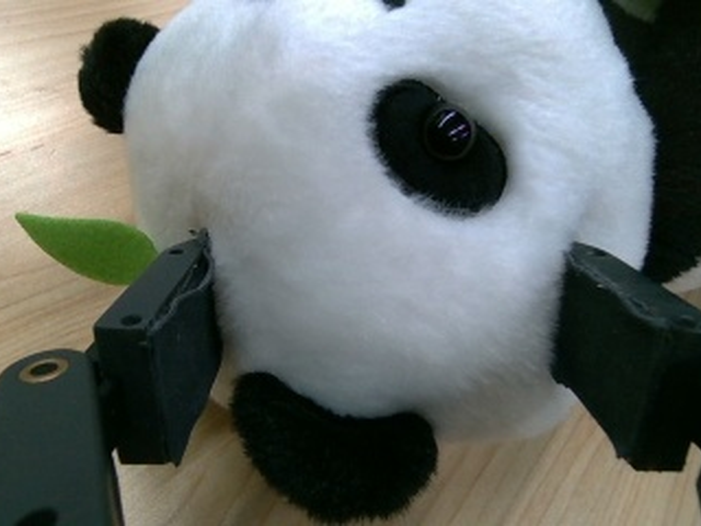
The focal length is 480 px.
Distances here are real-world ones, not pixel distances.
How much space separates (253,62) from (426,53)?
0.100ft

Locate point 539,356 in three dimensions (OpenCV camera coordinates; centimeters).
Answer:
(3.5, 1.7, 8.9)

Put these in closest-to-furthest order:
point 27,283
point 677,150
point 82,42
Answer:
point 677,150
point 27,283
point 82,42

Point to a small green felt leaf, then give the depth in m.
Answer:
(86, 248), 0.114 m

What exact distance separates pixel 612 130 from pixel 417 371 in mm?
58

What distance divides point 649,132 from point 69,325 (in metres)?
0.156

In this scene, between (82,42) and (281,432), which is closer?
(281,432)

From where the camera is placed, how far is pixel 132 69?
122 mm

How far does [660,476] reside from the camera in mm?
154

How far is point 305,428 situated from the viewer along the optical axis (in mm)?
84

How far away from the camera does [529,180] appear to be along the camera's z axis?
0.085 m

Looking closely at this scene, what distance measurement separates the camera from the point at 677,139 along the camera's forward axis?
0.101m

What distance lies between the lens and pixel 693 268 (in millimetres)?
106

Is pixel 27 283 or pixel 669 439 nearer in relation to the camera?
pixel 669 439

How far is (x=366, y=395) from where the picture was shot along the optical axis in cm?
8.6

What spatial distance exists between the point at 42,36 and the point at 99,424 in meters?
0.239

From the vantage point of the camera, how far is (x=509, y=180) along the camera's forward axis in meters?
0.085

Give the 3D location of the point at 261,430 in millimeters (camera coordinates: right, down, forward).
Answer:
(-16, 30, 85)
